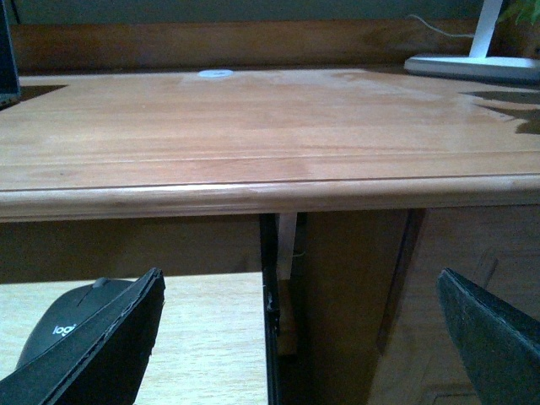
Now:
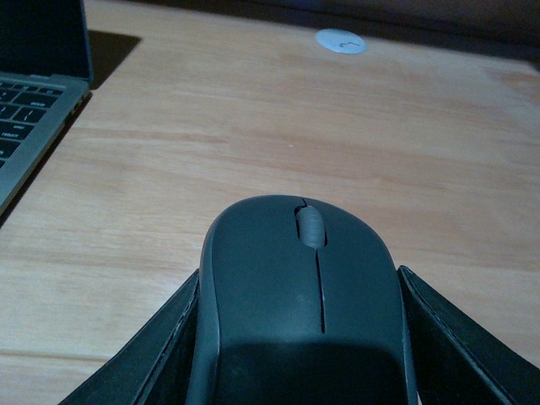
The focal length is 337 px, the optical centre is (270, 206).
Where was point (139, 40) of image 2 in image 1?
[65, 85]
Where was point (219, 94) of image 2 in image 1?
[107, 96]
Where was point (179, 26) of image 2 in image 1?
[97, 79]
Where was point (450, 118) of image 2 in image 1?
[275, 90]
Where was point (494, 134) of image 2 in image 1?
[303, 92]
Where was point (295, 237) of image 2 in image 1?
moved
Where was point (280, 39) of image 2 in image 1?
[169, 76]
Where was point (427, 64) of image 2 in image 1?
[276, 75]
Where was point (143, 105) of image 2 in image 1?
[51, 103]
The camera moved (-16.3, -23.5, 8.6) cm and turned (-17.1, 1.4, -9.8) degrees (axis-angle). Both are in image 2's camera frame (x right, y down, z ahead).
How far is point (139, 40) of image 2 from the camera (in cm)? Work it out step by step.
In image 1: (65, 85)
Lens distortion: small
Without the rotation = (65, 85) rotated by (17.1, -1.4, 9.8) degrees = (50, -95)
Shift in y = -95 − 40 = -135 px
Pixels from centre = -95 − 206 = -301 px
Depth = (focal length × move down − pixels from centre × move ahead) ÷ shift = (337 × (-23.5) − (-301) × 8.6) ÷ (-135) = (-7919.5 − (-2588.6)) ÷ (-135) = -5330.9 ÷ (-135) = 39.5 cm
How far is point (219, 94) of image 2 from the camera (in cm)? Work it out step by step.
In image 1: (107, 96)
Lens distortion: small
Without the rotation = (107, 96) rotated by (17.1, -1.4, 9.8) degrees = (101, -68)
Shift in y = -68 − 94 = -162 px
Pixels from centre = -68 − 206 = -274 px
Depth = (focal length × move down − pixels from centre × move ahead) ÷ shift = (337 × (-23.5) − (-274) × 8.6) ÷ (-162) = (-7919.5 − (-2356.4)) ÷ (-162) = -5563.1 ÷ (-162) = 34.3 cm
